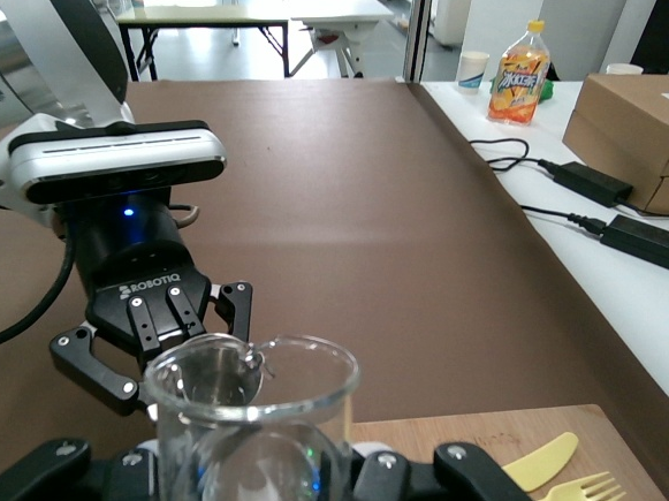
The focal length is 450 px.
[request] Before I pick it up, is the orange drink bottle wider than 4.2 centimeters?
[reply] yes
